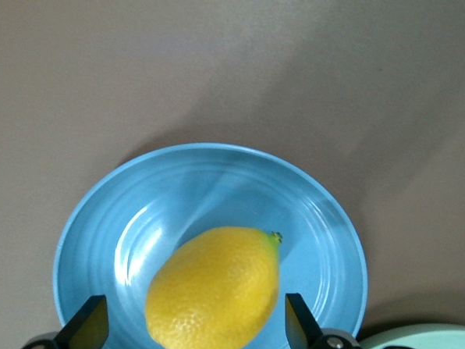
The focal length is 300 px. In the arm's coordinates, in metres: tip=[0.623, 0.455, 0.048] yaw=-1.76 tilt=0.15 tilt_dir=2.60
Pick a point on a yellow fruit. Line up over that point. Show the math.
Yellow fruit: at (212, 296)
Going straight down, the gripper lands at: (197, 298)
Gap right in the image: about 0.009 m
Gap up in the image: about 0.008 m
Image right, in the arm's axes = (cos(yaw), sin(yaw)) = (cos(-1.76), sin(-1.76)) = (-0.188, -0.982)
Image up, in the arm's axes = (-sin(yaw), cos(yaw)) = (0.982, -0.188)
Move = gap right * image right + gap up * image up = 0.009 * (-0.188, -0.982) + 0.008 * (0.982, -0.188) = (0.006, -0.010) m
New position = tip + move = (0.623, 0.455) + (0.006, -0.010) = (0.629, 0.445) m
Distance to move = sqrt(0.006^2 + (-0.010)^2) = 0.012 m
Lined up already (within 0.02 m)? 0.012 < 0.02, so yes
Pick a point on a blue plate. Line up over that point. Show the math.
Blue plate: at (174, 193)
Going straight down, the gripper lands at: (197, 298)
Gap right in the image: about -0.018 m
Gap up in the image: about 0.050 m
Image right, in the arm's axes = (cos(yaw), sin(yaw)) = (cos(-1.76), sin(-1.76)) = (-0.188, -0.982)
Image up, in the arm's axes = (-sin(yaw), cos(yaw)) = (0.982, -0.188)
Move = gap right * image right + gap up * image up = -0.018 * (-0.188, -0.982) + 0.050 * (0.982, -0.188) = (0.052, 0.008) m
New position = tip + move = (0.623, 0.455) + (0.052, 0.008) = (0.675, 0.463) m
Distance to move = sqrt(0.052^2 + 0.008^2) = 0.053 m
Lined up already (within 0.02 m)? 0.053 >= 0.02, so no
